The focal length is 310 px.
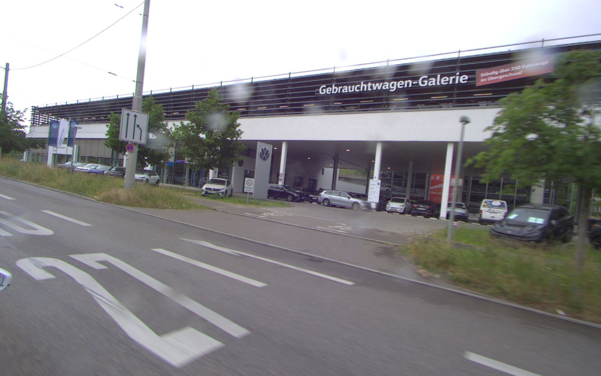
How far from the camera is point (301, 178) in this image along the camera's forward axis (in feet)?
186

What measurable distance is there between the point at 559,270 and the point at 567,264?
0.84 metres

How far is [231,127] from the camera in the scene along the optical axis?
86.4ft

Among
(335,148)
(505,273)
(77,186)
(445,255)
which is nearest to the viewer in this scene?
(505,273)

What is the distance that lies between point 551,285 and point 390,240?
5.46 meters

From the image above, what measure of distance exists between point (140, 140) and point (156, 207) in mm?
4206

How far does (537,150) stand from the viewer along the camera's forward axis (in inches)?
284

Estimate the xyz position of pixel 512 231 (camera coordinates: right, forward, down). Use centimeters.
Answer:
(826, 1210, 132)

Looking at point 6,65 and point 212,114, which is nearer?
point 212,114

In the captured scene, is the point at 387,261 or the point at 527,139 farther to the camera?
the point at 387,261

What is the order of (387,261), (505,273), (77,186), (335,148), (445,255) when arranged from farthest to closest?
(335,148), (77,186), (387,261), (445,255), (505,273)

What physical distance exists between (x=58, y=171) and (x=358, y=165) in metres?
39.8

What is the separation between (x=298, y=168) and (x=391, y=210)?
2867cm

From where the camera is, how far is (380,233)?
42.6 ft

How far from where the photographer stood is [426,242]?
31.1 ft

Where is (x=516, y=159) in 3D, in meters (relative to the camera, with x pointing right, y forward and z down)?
(5.05, 7.27, -0.83)

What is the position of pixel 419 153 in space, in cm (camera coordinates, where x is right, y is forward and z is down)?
(1221, 3193, -427)

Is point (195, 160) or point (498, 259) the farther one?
point (195, 160)

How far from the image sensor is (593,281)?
6.16 m

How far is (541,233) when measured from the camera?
11.7 metres

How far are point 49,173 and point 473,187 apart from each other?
2283 inches

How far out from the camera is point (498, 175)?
686 centimetres

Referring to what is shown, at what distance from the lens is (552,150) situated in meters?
6.65
